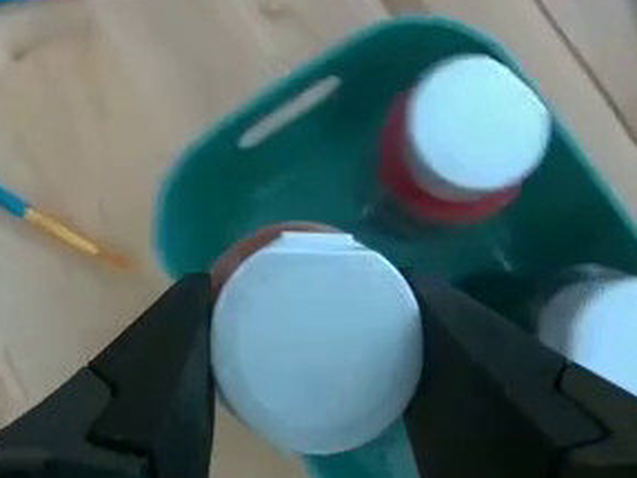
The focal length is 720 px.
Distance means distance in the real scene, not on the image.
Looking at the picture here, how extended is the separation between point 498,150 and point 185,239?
92 mm

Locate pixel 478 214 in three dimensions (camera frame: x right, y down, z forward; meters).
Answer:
(0.034, -0.006, 0.160)

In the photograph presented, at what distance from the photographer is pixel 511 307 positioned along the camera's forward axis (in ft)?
0.768

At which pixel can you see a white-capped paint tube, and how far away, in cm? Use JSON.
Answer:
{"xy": [318, 339], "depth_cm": 9.4}

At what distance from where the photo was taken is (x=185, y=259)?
0.196 meters

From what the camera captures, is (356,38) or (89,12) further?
(89,12)

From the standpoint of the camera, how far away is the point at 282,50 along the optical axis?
246 mm

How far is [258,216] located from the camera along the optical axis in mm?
239

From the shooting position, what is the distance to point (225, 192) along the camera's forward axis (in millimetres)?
216

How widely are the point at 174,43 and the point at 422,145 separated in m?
0.134

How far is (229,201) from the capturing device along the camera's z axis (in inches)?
8.87

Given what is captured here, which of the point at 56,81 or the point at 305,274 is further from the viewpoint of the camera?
the point at 56,81

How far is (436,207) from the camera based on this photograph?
0.159 m

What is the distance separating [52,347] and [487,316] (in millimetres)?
187

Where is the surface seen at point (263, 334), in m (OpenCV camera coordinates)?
(-0.007, 0.012, 0.093)

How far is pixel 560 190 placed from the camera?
0.203 m

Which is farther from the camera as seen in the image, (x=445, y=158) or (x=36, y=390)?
(x=36, y=390)

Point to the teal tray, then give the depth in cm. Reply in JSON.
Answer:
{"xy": [278, 127], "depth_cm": 20.3}

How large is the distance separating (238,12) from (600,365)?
16.7 centimetres
